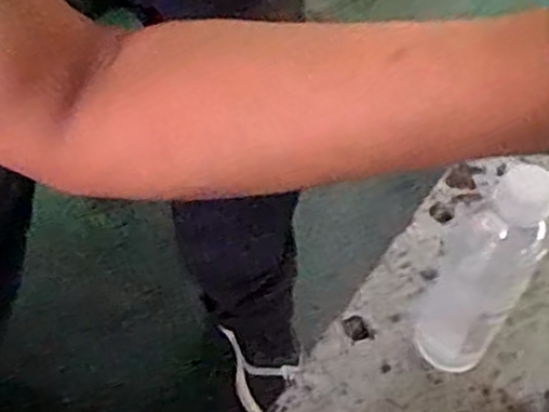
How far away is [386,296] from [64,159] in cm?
36.4

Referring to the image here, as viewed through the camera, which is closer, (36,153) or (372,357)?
(36,153)

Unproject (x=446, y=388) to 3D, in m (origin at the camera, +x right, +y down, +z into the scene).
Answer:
(0.133, 0.142, 0.598)

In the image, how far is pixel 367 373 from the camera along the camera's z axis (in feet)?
1.99

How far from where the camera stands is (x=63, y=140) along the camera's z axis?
13.69 inches

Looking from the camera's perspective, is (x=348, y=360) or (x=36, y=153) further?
(x=348, y=360)

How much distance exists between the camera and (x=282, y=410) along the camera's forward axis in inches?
23.01

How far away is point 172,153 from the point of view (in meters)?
0.35

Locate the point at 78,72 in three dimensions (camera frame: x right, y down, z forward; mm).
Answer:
(-92, -63, 342)

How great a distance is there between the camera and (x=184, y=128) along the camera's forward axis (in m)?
0.35

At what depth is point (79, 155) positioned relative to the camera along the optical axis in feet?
1.16

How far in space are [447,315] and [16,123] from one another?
1.239 feet

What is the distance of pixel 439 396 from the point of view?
23.39 inches

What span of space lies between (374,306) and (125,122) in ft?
1.16

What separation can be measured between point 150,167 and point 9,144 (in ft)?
0.23

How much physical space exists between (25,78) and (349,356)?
0.38m

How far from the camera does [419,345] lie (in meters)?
0.61

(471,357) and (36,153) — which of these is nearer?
(36,153)

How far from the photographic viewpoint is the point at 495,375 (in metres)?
0.61

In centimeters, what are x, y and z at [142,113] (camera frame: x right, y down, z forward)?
(-6.3, -4.4, 34.9)

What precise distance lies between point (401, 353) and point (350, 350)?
0.04m

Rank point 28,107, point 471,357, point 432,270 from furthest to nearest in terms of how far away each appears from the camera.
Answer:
point 432,270 > point 471,357 > point 28,107

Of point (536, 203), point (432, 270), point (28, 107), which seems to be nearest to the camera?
point (28, 107)
